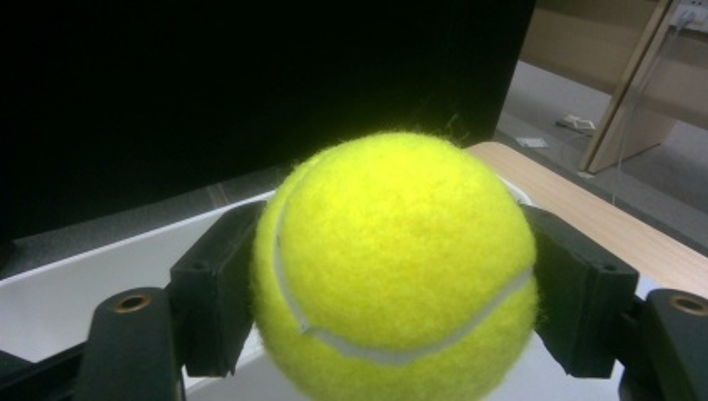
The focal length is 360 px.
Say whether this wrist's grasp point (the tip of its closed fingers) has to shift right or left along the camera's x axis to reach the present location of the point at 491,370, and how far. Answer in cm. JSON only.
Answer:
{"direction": "right", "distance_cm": 1.9}

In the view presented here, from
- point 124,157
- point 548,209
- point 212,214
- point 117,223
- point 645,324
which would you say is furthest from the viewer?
point 117,223

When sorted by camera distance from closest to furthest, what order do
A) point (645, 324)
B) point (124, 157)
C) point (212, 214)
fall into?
1. point (645, 324)
2. point (212, 214)
3. point (124, 157)

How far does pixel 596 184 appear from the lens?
1518 millimetres

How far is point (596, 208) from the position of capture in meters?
0.395

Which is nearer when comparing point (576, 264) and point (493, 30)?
point (576, 264)

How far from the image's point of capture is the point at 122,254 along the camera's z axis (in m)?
0.187

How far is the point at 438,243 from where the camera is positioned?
69 mm

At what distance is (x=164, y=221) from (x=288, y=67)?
670 mm

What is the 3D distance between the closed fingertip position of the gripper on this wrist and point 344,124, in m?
1.275

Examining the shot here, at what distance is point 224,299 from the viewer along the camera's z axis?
6.8 cm

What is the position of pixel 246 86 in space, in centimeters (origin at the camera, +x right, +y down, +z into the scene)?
(-32.4, -34.5, 109.6)

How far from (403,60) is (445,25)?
174 millimetres

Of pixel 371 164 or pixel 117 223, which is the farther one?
pixel 117 223

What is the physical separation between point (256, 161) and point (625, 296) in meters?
1.283

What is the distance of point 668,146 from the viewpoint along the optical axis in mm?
1747

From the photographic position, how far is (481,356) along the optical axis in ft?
0.237

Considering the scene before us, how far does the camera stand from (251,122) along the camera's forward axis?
1179 mm

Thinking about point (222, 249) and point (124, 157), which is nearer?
point (222, 249)

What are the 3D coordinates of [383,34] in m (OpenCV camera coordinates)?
(0.097, -0.542, 1.184)

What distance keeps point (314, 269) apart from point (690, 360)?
0.191ft

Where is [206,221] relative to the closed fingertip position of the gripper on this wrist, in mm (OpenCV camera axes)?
(-91, 5, 91)

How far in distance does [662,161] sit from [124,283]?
6.989 ft

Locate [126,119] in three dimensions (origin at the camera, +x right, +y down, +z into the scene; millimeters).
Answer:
(-633, -224, 1004)

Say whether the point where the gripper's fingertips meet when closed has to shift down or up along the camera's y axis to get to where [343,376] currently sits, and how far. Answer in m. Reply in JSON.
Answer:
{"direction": "down", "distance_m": 0.028}

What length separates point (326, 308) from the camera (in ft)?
0.229
